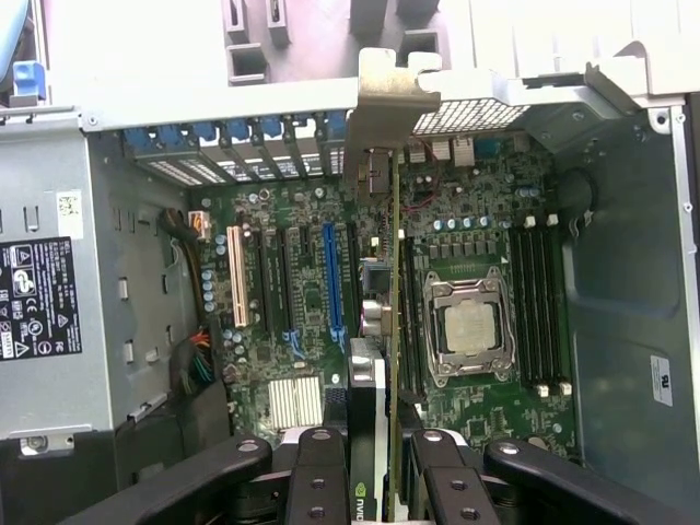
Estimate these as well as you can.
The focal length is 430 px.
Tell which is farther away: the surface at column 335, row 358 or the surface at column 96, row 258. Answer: The surface at column 335, row 358.
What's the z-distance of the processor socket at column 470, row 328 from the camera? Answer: About 37.7 cm.
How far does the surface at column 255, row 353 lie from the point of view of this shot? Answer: About 38.0 cm.
